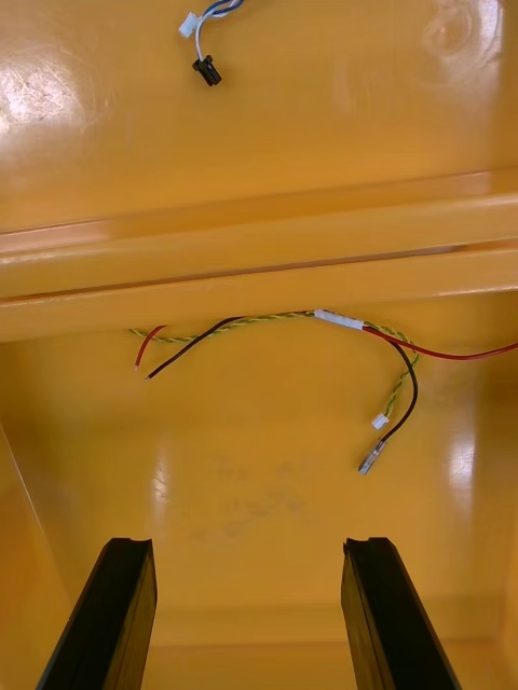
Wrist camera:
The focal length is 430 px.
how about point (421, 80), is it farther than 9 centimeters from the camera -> yes
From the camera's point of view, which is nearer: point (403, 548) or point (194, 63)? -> point (194, 63)
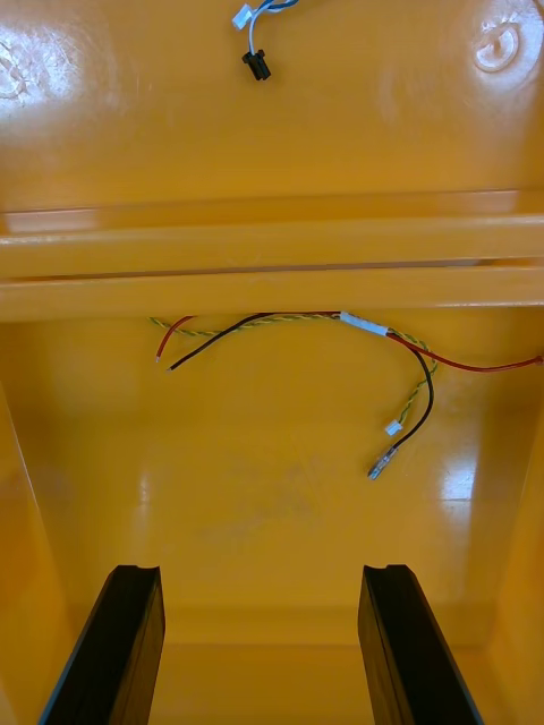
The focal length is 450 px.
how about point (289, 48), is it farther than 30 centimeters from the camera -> no
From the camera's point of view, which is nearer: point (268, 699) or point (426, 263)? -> point (426, 263)
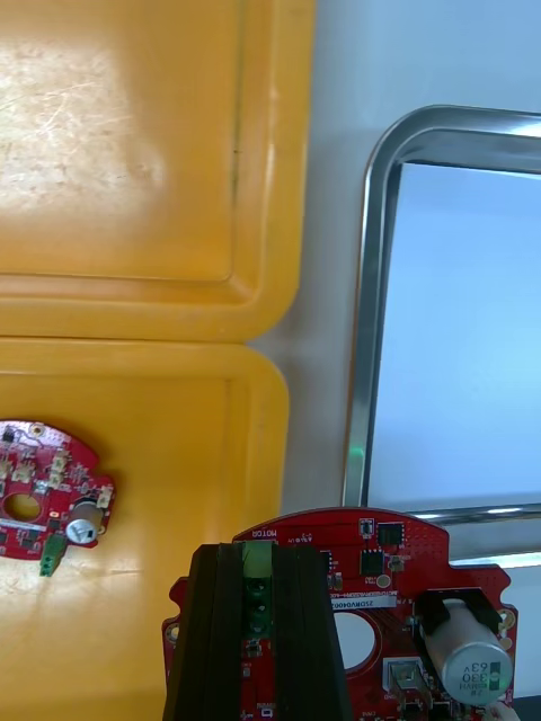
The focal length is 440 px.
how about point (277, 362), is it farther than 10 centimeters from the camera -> yes
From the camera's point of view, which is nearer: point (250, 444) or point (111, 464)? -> point (250, 444)
